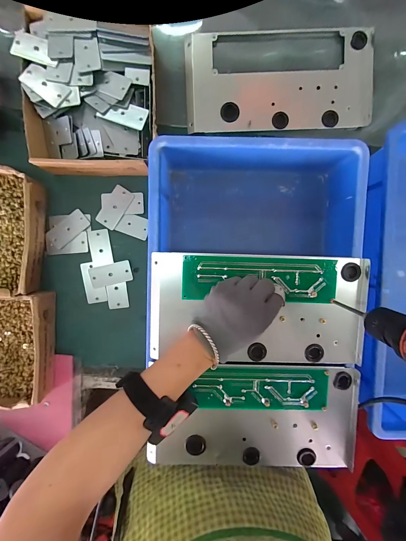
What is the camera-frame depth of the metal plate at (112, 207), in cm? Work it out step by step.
Edges: (124, 188), (101, 224)
Real span parallel to the image plane ≈ 7.1 cm
Span in pixels = √((124 - 101)² + (224 - 188)²) = 43 px
Focal length ≈ 240 px
Distance from the camera = focal length × real span / span in pixels = 240 × 7.1 / 43 = 39.6 cm
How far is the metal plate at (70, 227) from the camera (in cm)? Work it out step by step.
Edges: (46, 248), (85, 215)
Real span parallel to the image plane ≈ 8.5 cm
Span in pixels = √((85 - 46)² + (248 - 215)²) = 51 px
Distance from the camera = focal length × real span / span in pixels = 240 × 8.5 / 51 = 40.0 cm
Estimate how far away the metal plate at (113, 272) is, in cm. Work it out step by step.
Edges: (90, 279), (131, 270)
Real span parallel to the image plane ≈ 7.1 cm
Span in pixels = √((131 - 90)² + (279 - 270)²) = 42 px
Distance from the camera = focal length × real span / span in pixels = 240 × 7.1 / 42 = 40.6 cm
